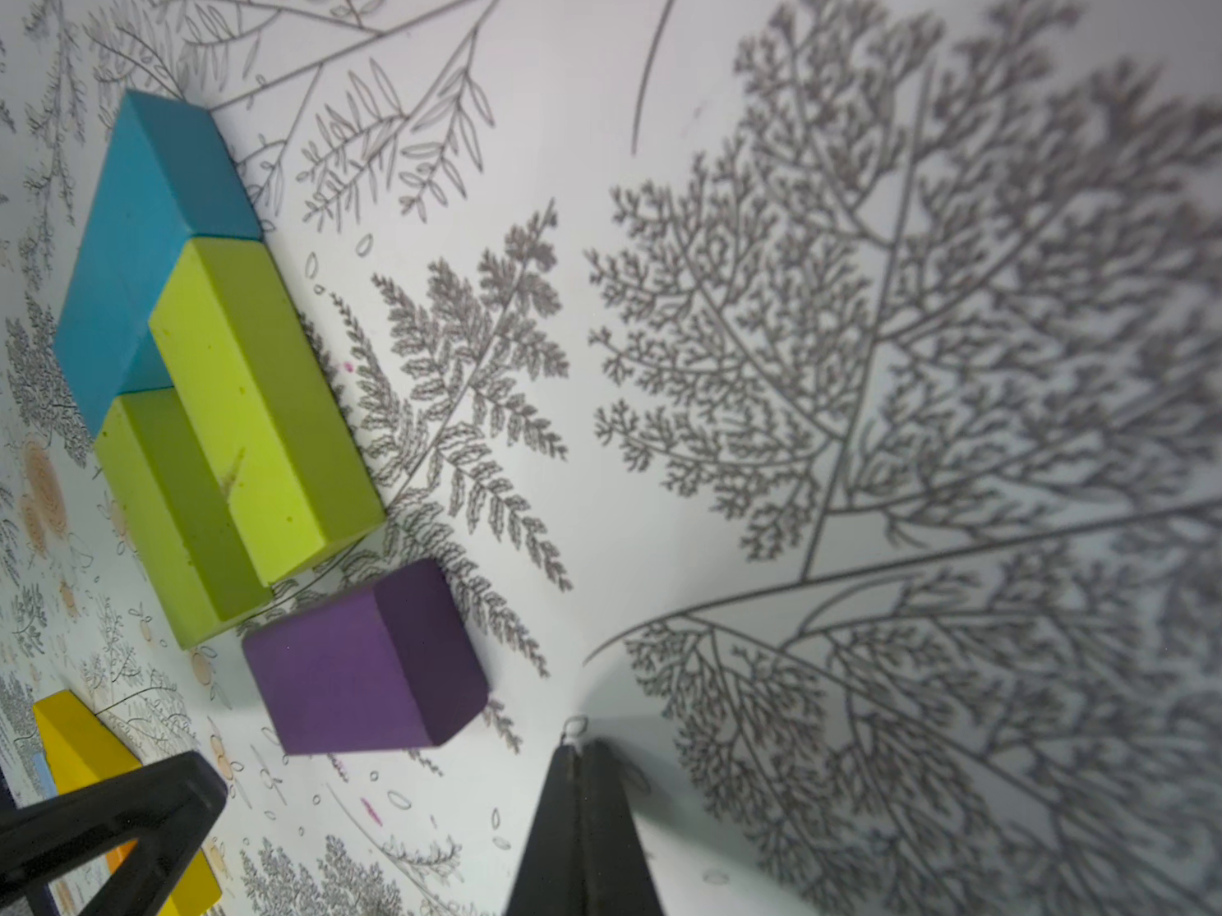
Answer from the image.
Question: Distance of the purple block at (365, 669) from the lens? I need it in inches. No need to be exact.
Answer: 4

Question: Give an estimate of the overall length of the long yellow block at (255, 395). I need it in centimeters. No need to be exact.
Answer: 6

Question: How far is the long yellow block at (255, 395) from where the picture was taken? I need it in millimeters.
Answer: 101

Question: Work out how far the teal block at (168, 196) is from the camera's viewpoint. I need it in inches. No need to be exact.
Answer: 4

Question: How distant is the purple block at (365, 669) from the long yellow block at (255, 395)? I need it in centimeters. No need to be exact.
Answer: 5

